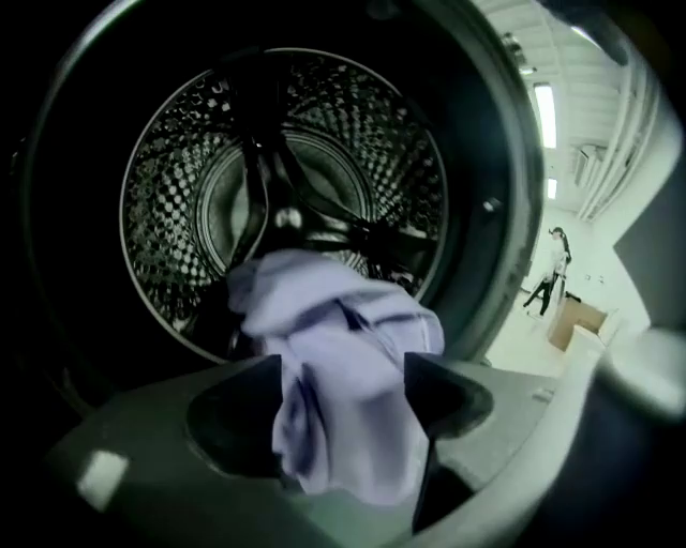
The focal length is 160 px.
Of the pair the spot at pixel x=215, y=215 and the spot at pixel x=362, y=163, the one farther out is the spot at pixel x=362, y=163.
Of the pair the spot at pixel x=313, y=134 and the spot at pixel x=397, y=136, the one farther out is the spot at pixel x=313, y=134.
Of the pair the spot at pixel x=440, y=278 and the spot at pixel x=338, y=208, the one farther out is the spot at pixel x=338, y=208.
